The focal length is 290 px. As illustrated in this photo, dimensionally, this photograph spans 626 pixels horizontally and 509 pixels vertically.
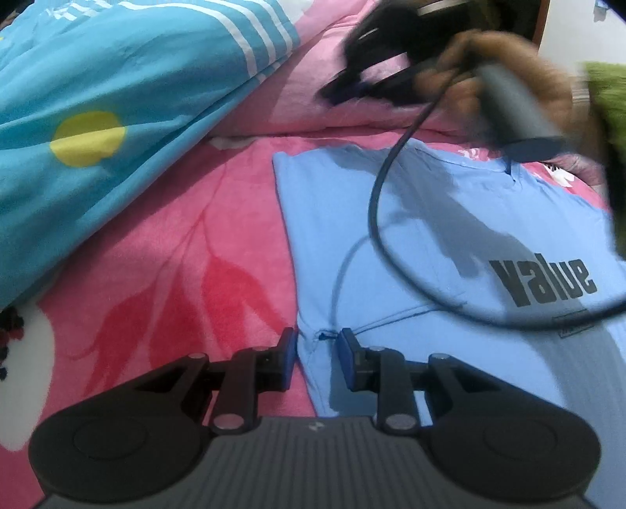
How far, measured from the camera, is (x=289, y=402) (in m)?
0.136

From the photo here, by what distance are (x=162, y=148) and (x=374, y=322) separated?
0.554 ft

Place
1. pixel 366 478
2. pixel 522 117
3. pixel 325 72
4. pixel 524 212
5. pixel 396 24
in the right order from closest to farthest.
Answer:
pixel 366 478
pixel 522 117
pixel 396 24
pixel 325 72
pixel 524 212

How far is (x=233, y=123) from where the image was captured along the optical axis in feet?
0.723

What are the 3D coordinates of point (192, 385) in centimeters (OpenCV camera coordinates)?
(-3.5, 3.4, 7.5)

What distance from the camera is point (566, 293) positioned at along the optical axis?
0.206m

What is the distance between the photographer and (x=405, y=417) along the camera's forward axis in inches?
2.40

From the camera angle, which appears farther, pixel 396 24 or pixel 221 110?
pixel 221 110

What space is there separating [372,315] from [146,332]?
0.132 metres

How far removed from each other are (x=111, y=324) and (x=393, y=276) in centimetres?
18.1

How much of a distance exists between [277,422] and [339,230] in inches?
6.16

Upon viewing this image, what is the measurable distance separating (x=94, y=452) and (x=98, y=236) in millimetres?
182

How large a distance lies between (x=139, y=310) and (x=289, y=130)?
19.6 centimetres

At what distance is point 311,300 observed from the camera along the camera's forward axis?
0.169m

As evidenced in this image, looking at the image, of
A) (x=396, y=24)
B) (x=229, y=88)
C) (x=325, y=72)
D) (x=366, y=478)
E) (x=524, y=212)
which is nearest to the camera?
(x=366, y=478)

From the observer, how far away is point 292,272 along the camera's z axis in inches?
7.17

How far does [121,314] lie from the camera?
148mm

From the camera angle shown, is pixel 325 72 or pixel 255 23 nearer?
pixel 255 23

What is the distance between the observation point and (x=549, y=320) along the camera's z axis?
0.613ft

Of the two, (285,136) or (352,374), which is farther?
(285,136)

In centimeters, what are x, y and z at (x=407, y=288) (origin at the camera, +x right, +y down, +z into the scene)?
(6.0, 1.3, 18.5)

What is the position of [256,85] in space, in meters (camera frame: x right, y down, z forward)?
(-0.045, -0.139, 0.191)

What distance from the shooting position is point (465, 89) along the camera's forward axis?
127mm
